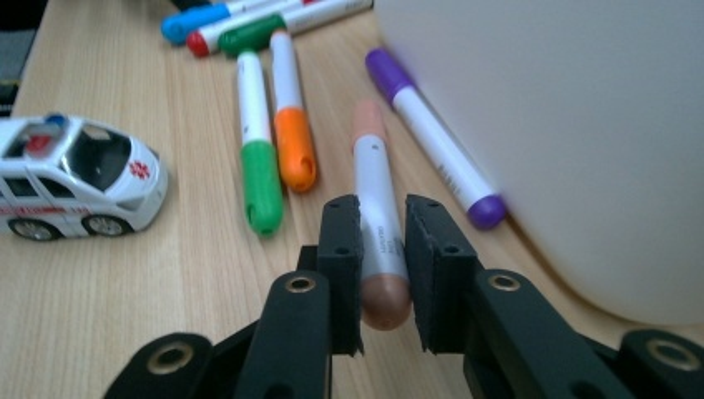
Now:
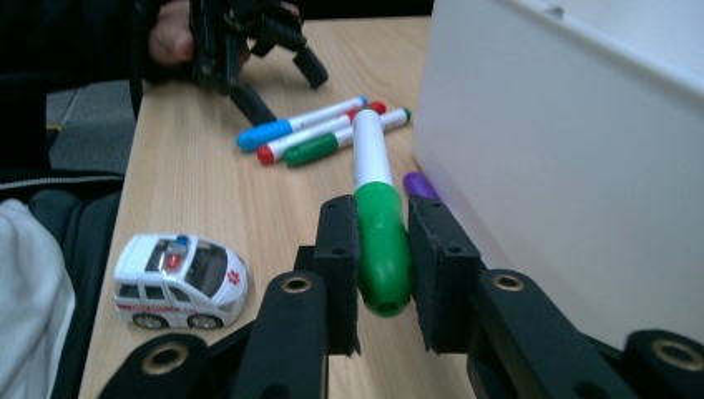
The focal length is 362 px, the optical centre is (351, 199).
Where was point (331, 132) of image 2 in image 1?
[278, 13]
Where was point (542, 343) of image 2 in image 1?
on the gripper
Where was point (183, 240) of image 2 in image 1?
[58, 120]
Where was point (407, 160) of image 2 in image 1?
[373, 43]
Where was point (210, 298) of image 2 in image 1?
[102, 192]
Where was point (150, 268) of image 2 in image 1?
[12, 155]
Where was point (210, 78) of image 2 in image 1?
out of view
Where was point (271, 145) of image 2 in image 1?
[203, 31]
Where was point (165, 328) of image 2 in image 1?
[60, 240]
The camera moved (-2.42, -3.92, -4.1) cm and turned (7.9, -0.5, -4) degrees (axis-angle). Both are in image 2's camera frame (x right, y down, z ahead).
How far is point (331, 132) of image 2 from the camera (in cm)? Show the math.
Match in image 1: (278, 13)
Lens distortion: small
Without the rotation = (278, 13) rotated by (-7.9, 0.5, 4) degrees = (296, 68)
Parallax in y = 68 - 132 = -64 px
Pixels from centre = 68 - 199 = -131 px
Depth = (focal length × move down - pixels from centre × move ahead) / parallax = (362 × (-3.92) - (-131) × (-4.1)) / (-64) = (-1419.04 - 537.1) / (-64) = -1956.14 / (-64) = 30.6 cm
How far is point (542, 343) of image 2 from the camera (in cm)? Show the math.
Match in image 1: it moves with the camera, so can't triangulate
Depth ≈ 5.4 cm
